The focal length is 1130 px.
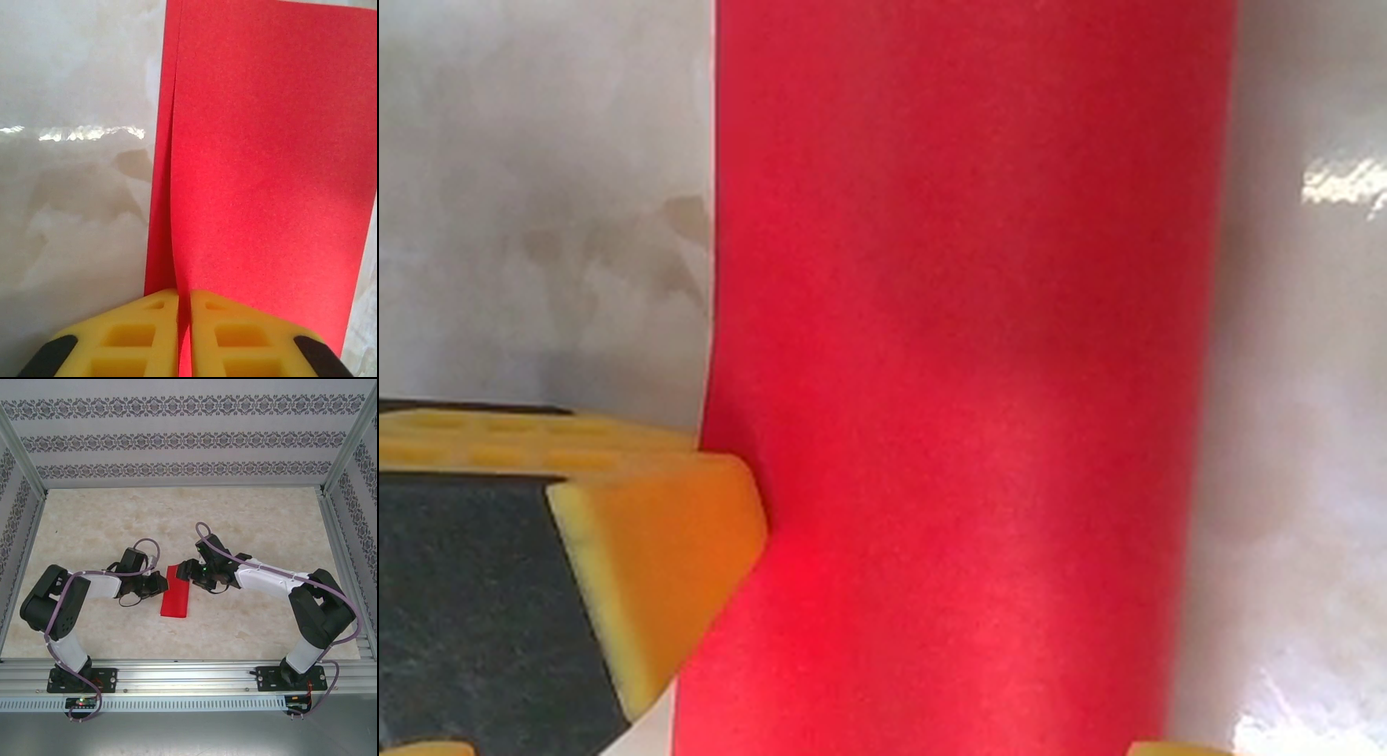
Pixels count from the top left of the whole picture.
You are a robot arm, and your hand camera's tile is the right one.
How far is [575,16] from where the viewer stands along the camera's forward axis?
0.185 m

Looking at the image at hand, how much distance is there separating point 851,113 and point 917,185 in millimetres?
17

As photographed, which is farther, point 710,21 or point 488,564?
point 710,21

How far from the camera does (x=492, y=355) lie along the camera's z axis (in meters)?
0.213

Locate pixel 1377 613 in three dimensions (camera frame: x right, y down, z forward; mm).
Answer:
(57, 27, 135)

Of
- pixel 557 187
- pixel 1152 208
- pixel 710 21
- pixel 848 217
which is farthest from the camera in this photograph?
pixel 557 187

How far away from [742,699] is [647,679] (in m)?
0.034

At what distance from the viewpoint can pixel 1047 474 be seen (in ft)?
0.423

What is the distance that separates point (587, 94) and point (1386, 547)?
13.8 cm

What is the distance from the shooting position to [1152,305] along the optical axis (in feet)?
0.409

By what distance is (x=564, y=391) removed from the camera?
0.204m

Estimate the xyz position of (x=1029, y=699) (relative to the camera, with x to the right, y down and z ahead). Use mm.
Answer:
(17, 38, 136)

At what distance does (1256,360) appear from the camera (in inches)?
5.40

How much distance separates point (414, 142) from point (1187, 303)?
157mm

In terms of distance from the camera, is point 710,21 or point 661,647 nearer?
point 661,647

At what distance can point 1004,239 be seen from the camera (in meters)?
0.124

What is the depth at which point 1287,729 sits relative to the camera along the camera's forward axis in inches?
5.65

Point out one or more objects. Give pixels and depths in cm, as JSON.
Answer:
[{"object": "strip", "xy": [969, 386], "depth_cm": 13.0}]
